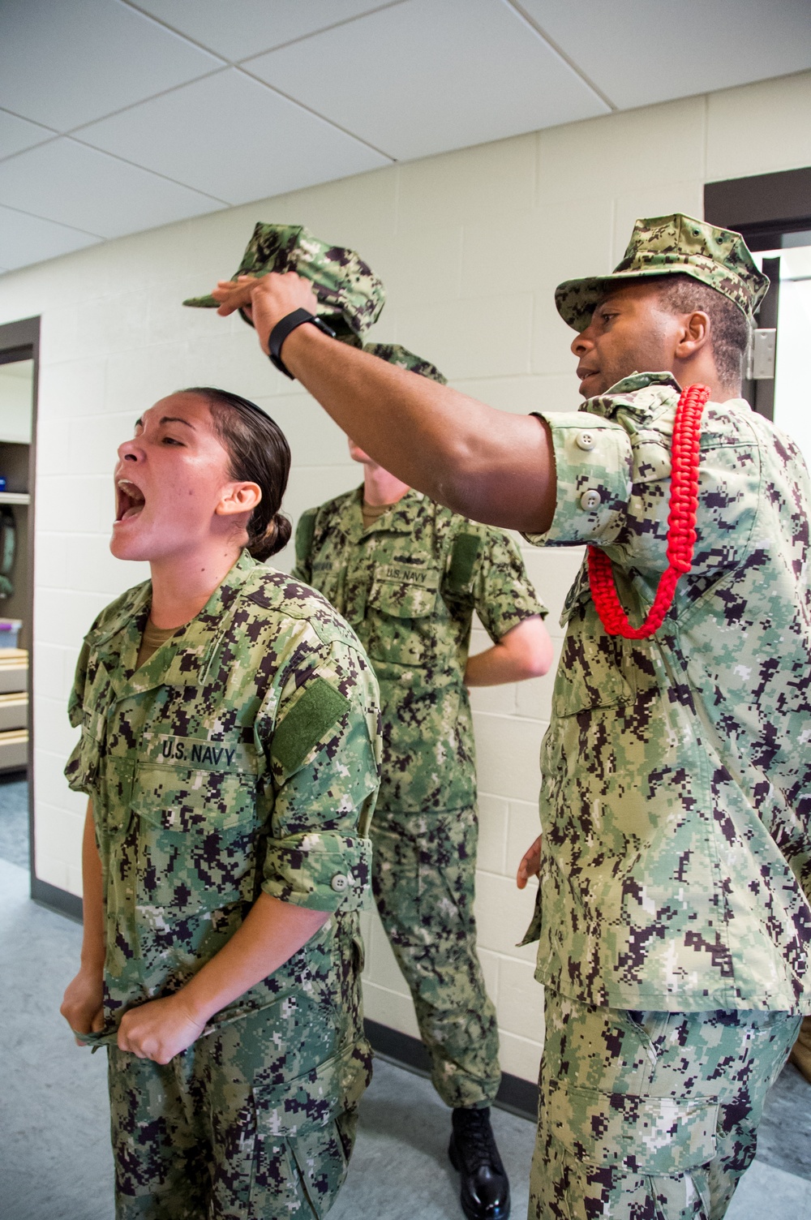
How wide does the rolled sleeve cuff seen at (587,479) measure?
0.08 metres
How long is the camouflage uniform shirt seen at (680,720) in actual size?
0.77 metres
Determine the physical width of the red braided shoulder cord seen at (675,527).
0.12 metres
Give me the range from the camera to the red braided shoulder cord seen at (675,527).
1.24 metres
How do the patrol cap on head seen at (672,259) and the background recruit's camouflage uniform seen at (427,747) compare in size? Which is bigger?
The background recruit's camouflage uniform
